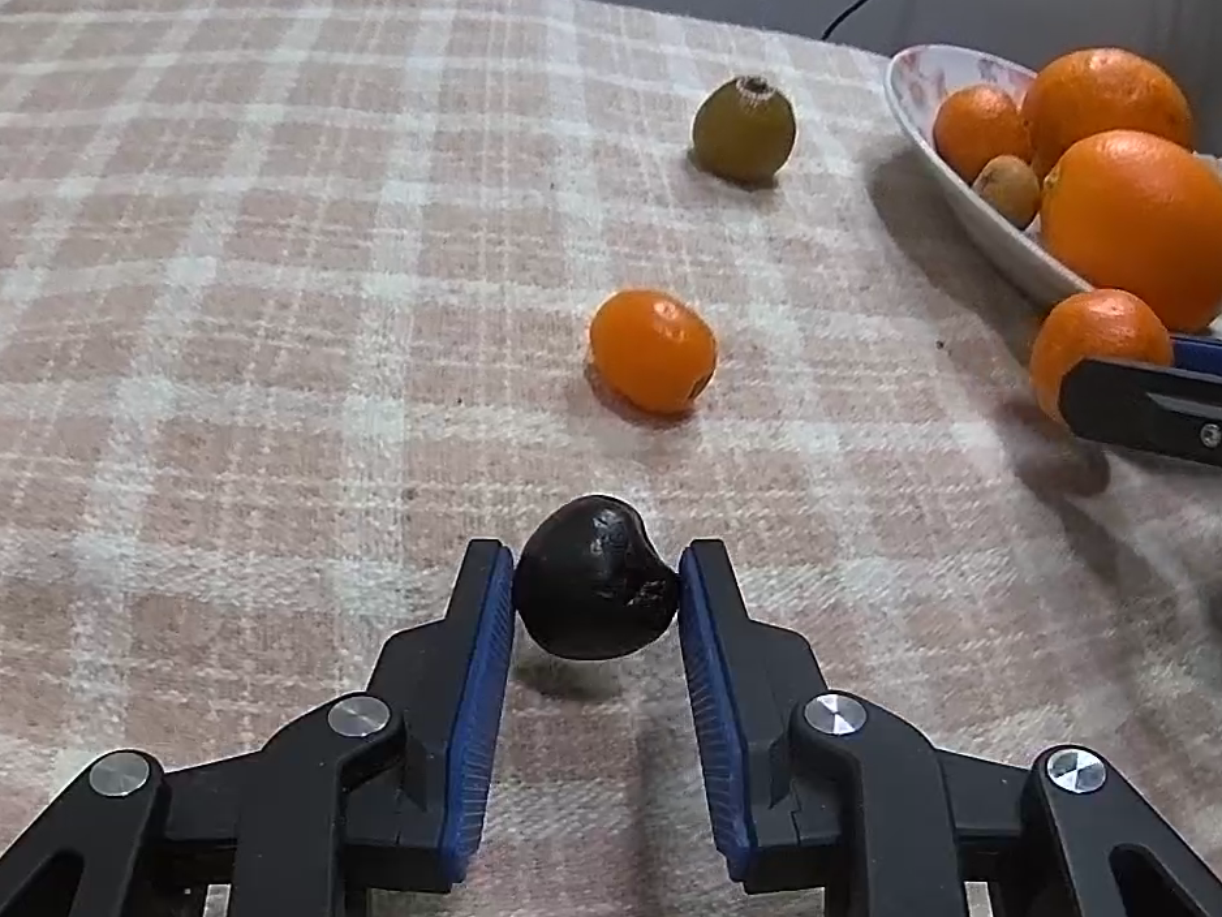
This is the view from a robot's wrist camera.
the olive-green round fruit seen at x=745, y=124 distance to camera (millimetres): 233
estimated 3D distance, the plate seen at x=926, y=70 to the tangerine seen at x=652, y=347 (millimetres): 201
point-to-point distance the olive-green round fruit seen at x=745, y=124–the dark fruit seen at x=594, y=594 (millimetres): 167
the olive-green round fruit seen at x=745, y=124 width (millimetres): 32
